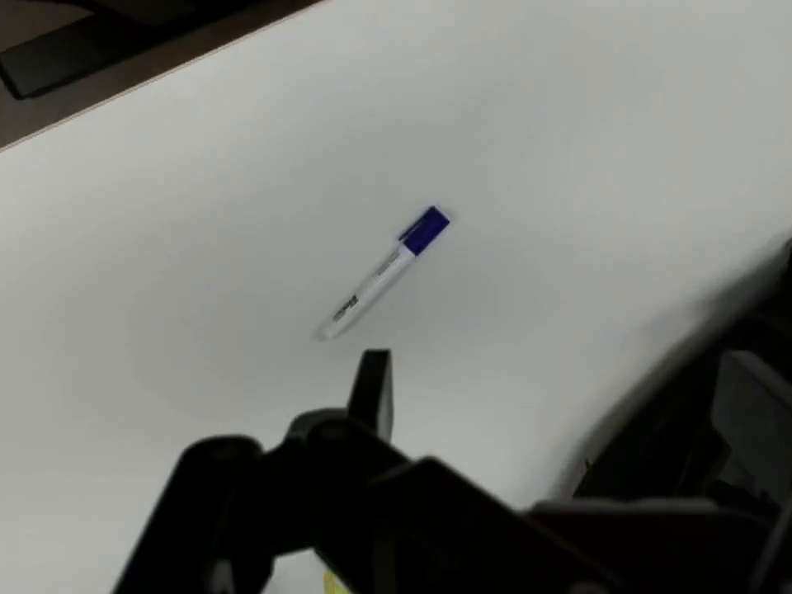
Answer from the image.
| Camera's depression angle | 70 deg |
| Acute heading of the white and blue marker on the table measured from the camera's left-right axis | 47 deg |
